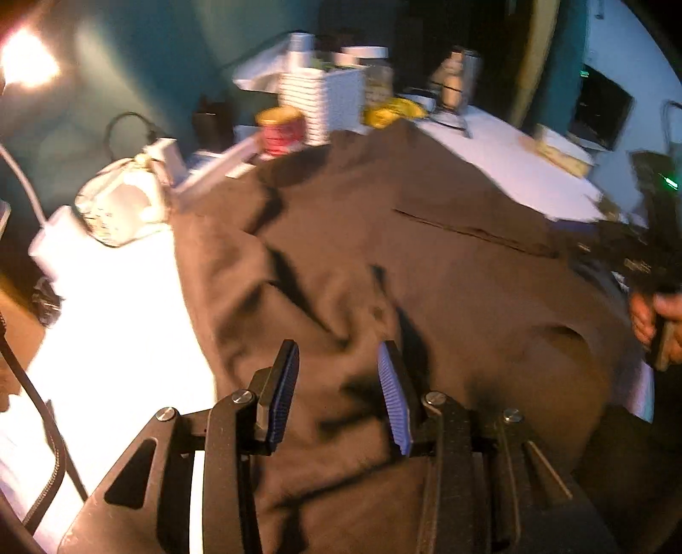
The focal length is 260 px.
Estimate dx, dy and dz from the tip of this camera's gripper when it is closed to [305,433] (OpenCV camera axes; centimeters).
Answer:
(-2.0, 5.7, 0.8)

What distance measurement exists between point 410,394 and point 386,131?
351 millimetres

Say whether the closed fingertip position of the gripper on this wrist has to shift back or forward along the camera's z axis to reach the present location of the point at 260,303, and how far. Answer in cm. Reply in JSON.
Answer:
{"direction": "forward", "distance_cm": 4.4}

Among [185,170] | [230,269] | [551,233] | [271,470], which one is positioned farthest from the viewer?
[185,170]

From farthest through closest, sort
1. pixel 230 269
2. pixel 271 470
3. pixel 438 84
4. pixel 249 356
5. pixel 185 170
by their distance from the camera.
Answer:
pixel 438 84 → pixel 185 170 → pixel 230 269 → pixel 249 356 → pixel 271 470

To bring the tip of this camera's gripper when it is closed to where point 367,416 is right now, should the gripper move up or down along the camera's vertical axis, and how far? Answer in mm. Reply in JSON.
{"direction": "down", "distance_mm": 50}

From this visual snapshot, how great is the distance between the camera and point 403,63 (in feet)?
1.543

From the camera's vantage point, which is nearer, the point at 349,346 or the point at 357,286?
the point at 349,346

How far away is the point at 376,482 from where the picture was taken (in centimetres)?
12.9

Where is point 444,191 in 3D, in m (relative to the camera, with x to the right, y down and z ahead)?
(0.122, -0.104, 0.271)

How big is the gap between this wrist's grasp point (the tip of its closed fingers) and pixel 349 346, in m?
0.051

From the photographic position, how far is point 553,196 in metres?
0.297

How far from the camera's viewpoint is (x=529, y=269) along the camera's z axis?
0.221 m

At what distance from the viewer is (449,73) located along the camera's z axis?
35.8 cm

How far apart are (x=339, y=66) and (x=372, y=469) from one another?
45.2 cm

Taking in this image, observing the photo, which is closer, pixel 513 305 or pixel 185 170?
pixel 513 305

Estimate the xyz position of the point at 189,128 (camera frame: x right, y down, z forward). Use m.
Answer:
(-0.201, -0.206, 0.265)

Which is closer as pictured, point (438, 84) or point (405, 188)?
point (405, 188)

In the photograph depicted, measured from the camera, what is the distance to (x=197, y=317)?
0.169m

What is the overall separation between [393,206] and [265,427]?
0.798ft

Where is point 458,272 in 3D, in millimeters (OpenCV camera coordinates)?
(107, -8, 218)

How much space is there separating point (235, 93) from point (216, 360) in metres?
0.342

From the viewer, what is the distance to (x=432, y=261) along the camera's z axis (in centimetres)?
22.5

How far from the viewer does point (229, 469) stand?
0.152ft

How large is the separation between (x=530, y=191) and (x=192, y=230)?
44.3cm

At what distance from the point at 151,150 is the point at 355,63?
0.300 m

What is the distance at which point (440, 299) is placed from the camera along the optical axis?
20.4 centimetres
